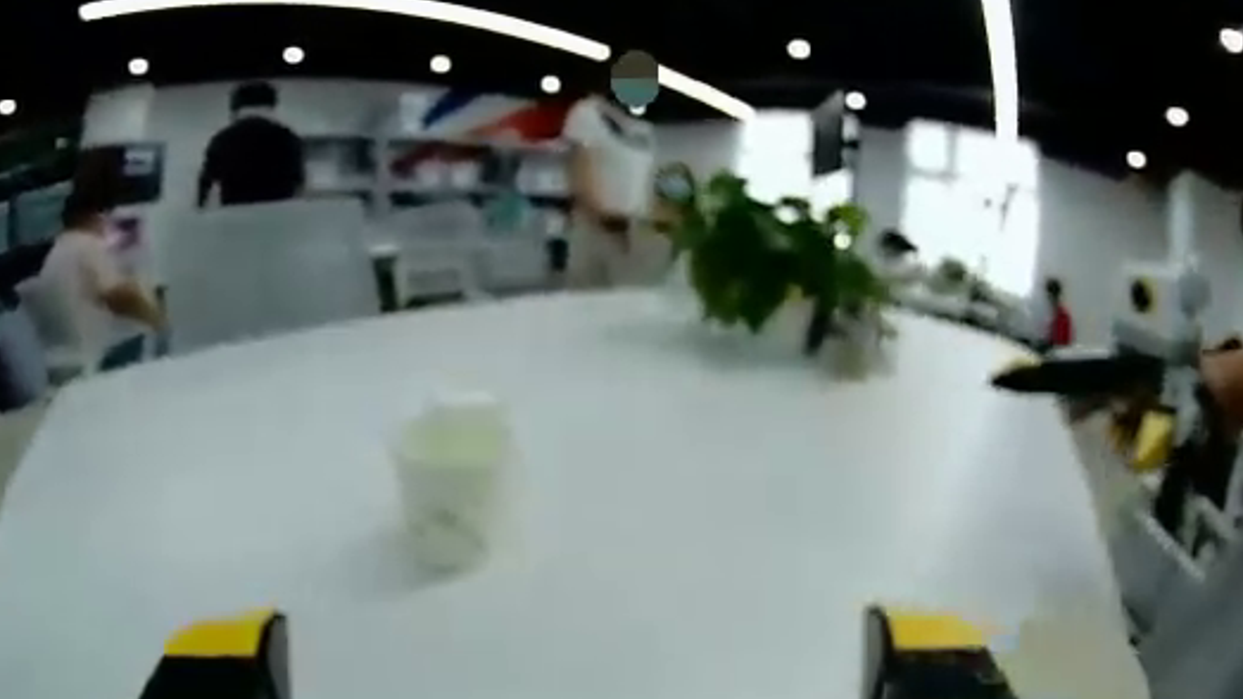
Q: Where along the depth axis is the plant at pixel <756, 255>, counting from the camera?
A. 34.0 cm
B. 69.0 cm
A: B
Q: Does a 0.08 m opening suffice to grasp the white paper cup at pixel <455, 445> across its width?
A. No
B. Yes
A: B
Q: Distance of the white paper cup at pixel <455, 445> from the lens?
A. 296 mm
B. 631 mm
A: A
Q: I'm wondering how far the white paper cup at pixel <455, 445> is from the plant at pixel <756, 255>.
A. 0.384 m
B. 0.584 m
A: B
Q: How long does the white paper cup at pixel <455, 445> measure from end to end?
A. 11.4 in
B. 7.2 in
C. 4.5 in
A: C
